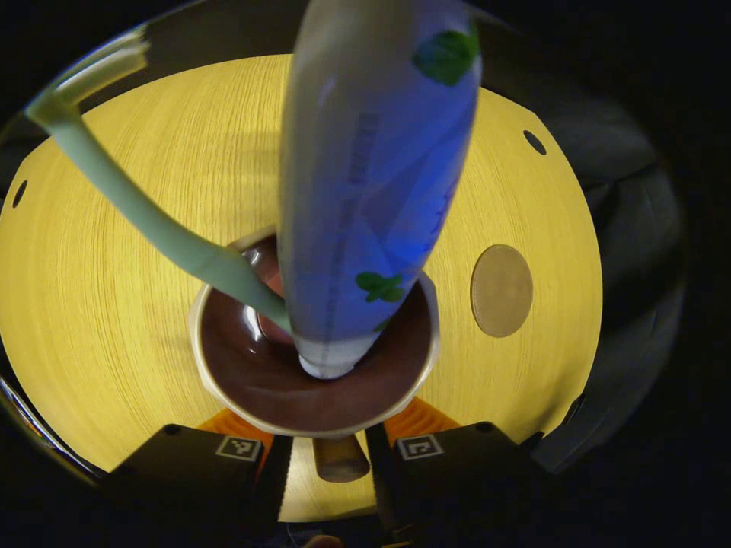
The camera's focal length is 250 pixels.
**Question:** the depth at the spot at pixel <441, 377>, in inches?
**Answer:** 10.0 in

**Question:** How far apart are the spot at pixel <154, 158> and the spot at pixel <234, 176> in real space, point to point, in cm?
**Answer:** 12.1 cm

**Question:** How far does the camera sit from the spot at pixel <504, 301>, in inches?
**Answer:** 11.0 in

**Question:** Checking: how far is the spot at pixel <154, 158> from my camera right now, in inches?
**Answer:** 6.7 in

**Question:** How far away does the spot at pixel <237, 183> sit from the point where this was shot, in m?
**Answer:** 0.202 m

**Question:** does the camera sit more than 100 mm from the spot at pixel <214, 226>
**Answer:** Yep

